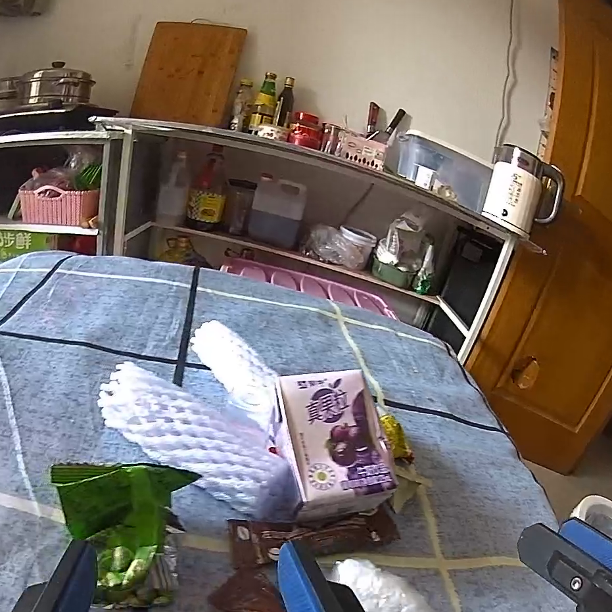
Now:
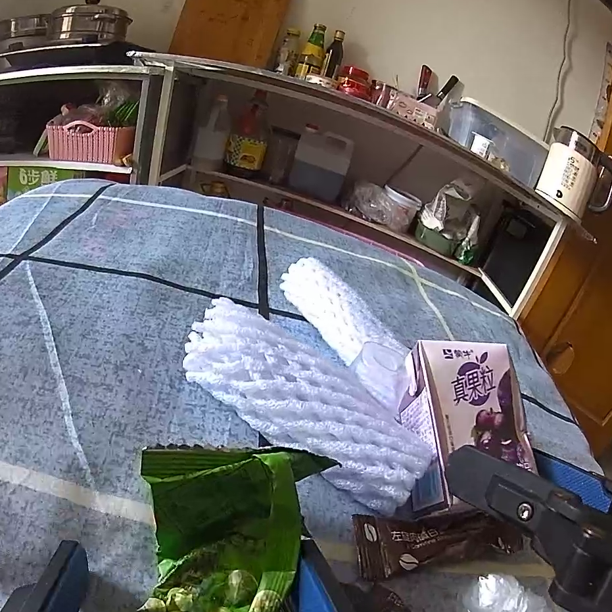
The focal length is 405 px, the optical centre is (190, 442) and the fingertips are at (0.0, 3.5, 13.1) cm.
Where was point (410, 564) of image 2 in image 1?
[277, 556]
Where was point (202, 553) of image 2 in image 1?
[96, 537]
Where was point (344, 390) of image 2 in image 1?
[208, 425]
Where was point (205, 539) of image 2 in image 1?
[100, 527]
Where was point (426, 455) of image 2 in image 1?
[272, 468]
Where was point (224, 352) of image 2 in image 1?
[123, 404]
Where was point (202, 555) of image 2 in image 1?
[96, 538]
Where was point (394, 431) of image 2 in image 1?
[246, 452]
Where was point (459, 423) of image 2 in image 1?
[313, 438]
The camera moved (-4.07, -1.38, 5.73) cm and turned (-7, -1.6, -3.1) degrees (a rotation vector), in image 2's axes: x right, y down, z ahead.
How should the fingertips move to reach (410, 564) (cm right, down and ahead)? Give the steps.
Match in image 1: (277, 556)
Lens distortion: too large to triangulate
Estimated depth ≈ 13.4 cm
Right of the camera ≈ 8.4 cm
Down from the camera ≈ 4.7 cm
Offset = (right, down, depth) - fingertips = (8.4, 4.7, 13.4) - (0.0, 3.5, 13.1) = (8.4, 1.2, 0.3) cm
If I closed now, would that point be between the fingertips? no
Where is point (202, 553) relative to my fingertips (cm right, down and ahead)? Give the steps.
Match in image 1: (96, 537)
Lens distortion: small
With the camera's turn undone = (96, 537) rotated by (7, 1.6, 3.1) degrees = (106, 481)
Shift in x = 106 - 202 = -96 px
Pixels from centre = 106 - 190 = -84 px
Depth = (focal length × move right - pixels from centre × move ahead) / shift = (405 × (-4.07) - (-84) × 5.73) / (-96) = (-1648.35 - (-481.32)) / (-96) = -1167.03 / (-96) = 12.2 cm
Right of the camera = (x - centre x) × depth / focal length = (202 - 190) × 12.2 / 405 = 0.4 cm
Down from the camera = (y - centre y) × depth / focal length = (553 - 442) × 12.2 / 405 = 3.3 cm
Offset = (right, down, depth) - fingertips = (0.4, 3.3, 12.2) - (0.0, 3.5, 13.1) = (0.4, -0.2, -0.9) cm
If I closed now, would that point be between the fingertips? yes
